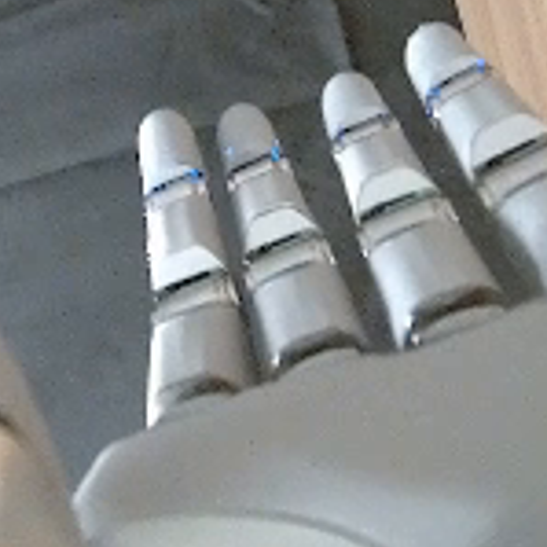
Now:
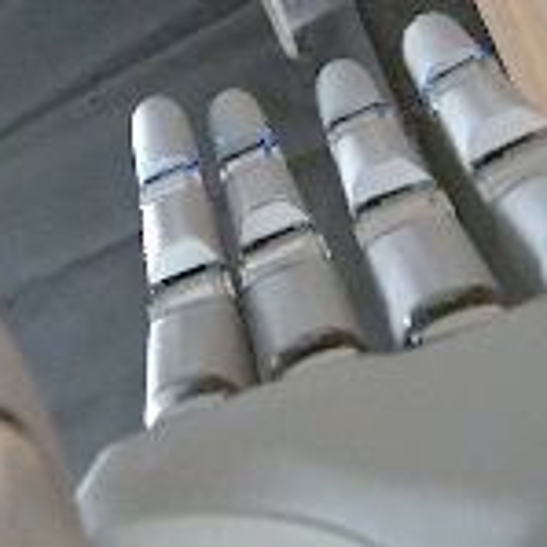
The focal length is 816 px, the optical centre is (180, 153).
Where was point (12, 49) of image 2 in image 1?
out of view
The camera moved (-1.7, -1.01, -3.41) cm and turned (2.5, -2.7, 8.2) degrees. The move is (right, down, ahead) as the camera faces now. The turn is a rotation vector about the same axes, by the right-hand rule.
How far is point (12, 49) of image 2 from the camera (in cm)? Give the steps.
In image 1: out of view, so can't triangulate
Estimated depth ≈ 62.2 cm
